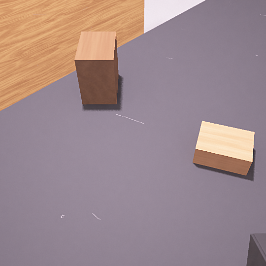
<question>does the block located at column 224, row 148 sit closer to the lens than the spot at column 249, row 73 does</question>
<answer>yes</answer>
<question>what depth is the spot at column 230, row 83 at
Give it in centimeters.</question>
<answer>34.2 cm</answer>
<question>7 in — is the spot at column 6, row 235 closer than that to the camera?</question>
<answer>no</answer>
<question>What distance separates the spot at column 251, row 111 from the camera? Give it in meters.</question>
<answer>0.310 m</answer>
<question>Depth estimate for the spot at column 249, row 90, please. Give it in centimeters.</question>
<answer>33.4 cm</answer>
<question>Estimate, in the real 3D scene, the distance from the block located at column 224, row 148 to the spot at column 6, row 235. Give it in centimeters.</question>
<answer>18.3 cm</answer>
